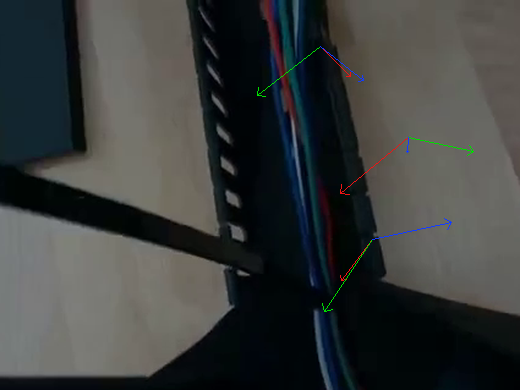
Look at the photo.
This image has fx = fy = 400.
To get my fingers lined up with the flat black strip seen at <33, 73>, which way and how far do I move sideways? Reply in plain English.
Just about 145 mm to the left.

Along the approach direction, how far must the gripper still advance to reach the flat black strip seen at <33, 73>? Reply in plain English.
130 mm along the approach axis.

